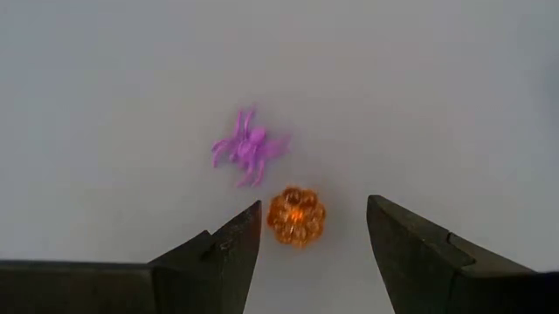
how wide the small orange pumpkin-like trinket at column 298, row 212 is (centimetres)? about 2.1cm
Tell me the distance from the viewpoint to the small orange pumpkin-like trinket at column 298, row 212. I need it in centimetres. about 10.8cm
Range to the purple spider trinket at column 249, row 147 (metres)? about 0.117m
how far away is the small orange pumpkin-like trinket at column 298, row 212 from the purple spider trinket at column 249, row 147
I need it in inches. about 1.3in
